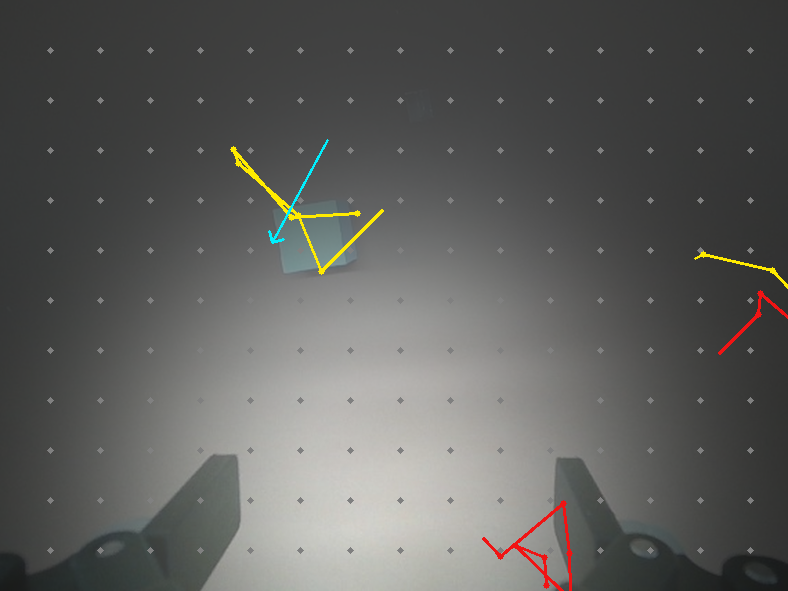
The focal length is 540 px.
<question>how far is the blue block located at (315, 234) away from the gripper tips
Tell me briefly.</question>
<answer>approx 0.358 m</answer>
